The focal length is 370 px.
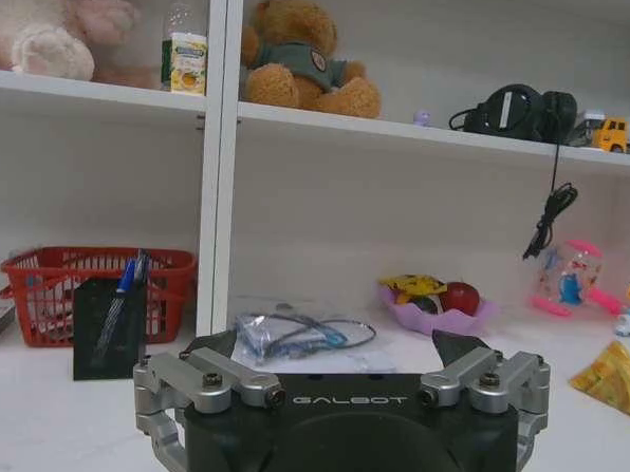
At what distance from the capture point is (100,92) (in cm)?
39.8

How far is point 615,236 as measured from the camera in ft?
2.90

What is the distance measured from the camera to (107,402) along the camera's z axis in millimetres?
388

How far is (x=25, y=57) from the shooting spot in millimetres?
389

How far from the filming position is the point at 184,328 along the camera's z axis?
56.5 centimetres

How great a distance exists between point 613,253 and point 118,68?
3.696ft

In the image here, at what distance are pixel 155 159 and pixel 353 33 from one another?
0.42 meters

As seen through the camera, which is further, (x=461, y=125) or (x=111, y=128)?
(x=461, y=125)

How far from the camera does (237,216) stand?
66.9 centimetres

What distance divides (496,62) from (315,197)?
1.576 feet

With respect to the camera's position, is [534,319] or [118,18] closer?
[118,18]

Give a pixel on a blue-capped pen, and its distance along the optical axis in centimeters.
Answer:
[126, 275], 44.6 centimeters

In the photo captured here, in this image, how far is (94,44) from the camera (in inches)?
20.64

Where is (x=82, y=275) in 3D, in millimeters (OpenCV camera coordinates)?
(-290, 49, 460)

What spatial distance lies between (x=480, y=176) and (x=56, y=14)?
0.77 metres

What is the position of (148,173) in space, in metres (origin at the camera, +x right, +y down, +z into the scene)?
(-0.273, -0.103, 0.599)

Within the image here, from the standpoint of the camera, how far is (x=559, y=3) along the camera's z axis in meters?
0.73
